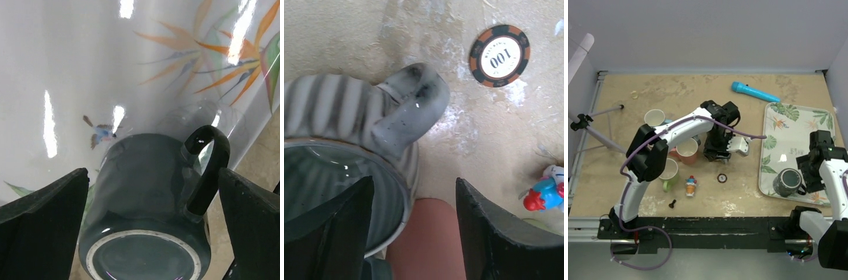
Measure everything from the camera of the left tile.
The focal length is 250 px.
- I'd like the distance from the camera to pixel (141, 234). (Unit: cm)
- 13.2 centimeters.
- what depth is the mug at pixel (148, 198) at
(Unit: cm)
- 14.2 centimeters.
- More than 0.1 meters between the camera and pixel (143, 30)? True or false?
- True.
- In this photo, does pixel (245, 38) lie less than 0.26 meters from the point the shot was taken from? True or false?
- True.
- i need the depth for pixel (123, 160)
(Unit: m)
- 0.180 meters.
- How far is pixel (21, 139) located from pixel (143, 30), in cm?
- 13.5 centimeters.
